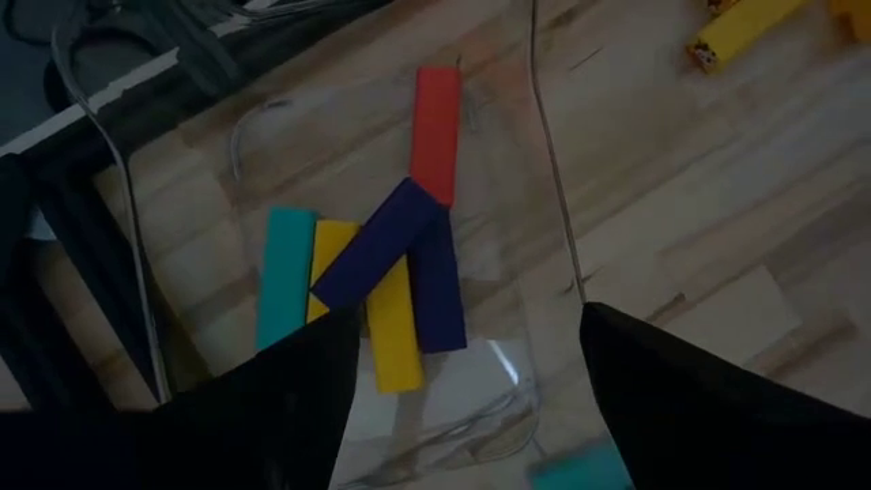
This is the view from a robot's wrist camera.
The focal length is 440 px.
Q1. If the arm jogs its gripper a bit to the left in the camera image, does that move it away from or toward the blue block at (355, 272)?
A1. toward

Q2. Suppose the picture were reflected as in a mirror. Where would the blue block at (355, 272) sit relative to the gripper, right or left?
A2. right

